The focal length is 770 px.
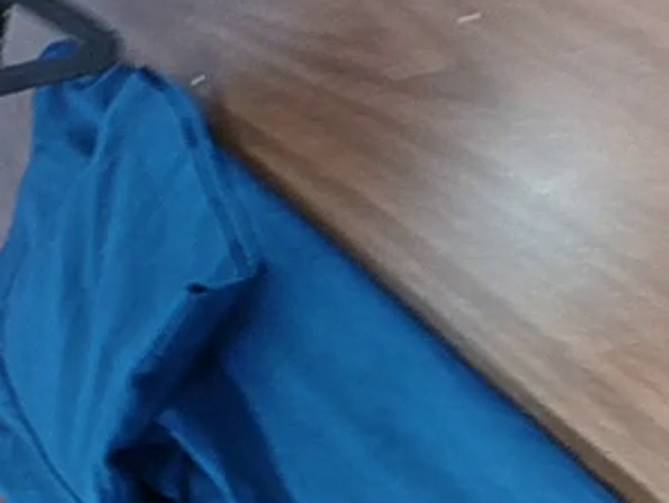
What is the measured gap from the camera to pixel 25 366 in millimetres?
386

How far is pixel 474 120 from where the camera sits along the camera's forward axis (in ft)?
0.82

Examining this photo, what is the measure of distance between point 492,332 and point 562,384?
0.03 m

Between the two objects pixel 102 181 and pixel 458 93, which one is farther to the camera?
pixel 102 181

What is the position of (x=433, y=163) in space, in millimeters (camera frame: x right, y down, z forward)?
(33, -30, 257)

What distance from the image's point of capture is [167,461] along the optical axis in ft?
0.98

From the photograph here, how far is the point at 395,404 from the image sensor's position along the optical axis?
0.802ft

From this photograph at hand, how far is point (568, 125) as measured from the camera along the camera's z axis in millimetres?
228

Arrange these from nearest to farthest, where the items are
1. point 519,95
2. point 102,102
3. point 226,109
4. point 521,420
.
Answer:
point 521,420, point 519,95, point 226,109, point 102,102

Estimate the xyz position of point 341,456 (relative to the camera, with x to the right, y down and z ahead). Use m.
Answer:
(0.002, 0.070, 0.255)

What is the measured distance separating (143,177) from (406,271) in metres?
0.14

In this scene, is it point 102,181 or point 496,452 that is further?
point 102,181

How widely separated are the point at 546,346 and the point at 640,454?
4.3 cm

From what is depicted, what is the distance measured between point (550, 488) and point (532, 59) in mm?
135

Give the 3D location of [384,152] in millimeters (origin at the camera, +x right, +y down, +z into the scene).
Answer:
(18, -36, 272)

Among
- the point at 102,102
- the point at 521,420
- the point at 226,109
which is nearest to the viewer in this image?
the point at 521,420

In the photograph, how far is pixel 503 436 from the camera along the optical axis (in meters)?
0.22

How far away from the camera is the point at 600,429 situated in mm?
204

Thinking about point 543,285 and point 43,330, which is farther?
point 43,330

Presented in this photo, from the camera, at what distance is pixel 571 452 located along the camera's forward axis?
0.21 m

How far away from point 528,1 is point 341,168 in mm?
91

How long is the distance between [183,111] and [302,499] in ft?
0.57

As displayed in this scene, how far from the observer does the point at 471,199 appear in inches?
9.66
